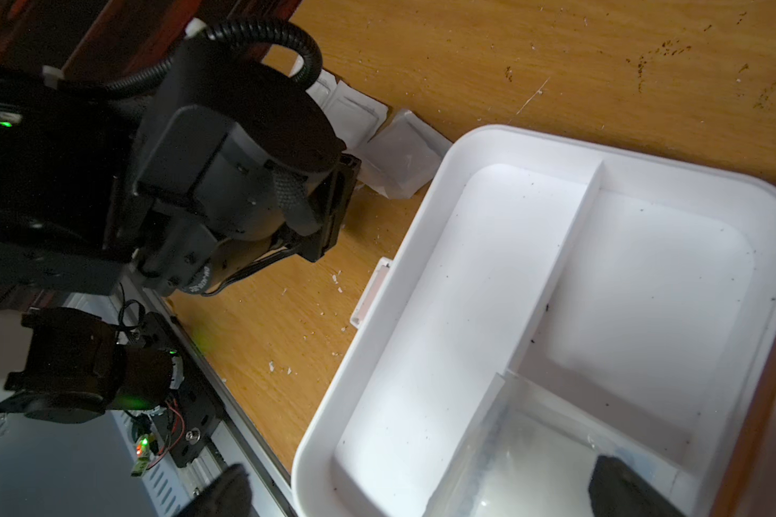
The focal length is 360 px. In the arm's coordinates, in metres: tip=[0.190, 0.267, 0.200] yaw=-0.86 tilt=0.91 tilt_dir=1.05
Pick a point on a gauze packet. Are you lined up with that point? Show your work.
Gauze packet: at (506, 485)
Where the gripper would land if lowered vertically: (483, 459)
Error right in the picture ≈ 0.009 m
Error up in the picture ≈ -0.010 m
Picture right, in the arm's axes = (cos(yaw), sin(yaw)) = (cos(-0.86), sin(-0.86)) = (0.652, -0.758)
Picture up, in the arm's axes = (-sin(yaw), cos(yaw)) = (0.758, 0.652)
Move = error right × picture right + error up × picture up = 0.009 × (0.652, -0.758) + (-0.010) × (0.758, 0.652) = (-0.002, -0.013) m
Target = tip + move = (0.190, 0.267) + (-0.002, -0.013) = (0.188, 0.254) m
Length of the move = √((-0.002)² + (-0.013)²) = 0.013 m
Lined up (within 0.02 m)? 0.013 < 0.02, so yes
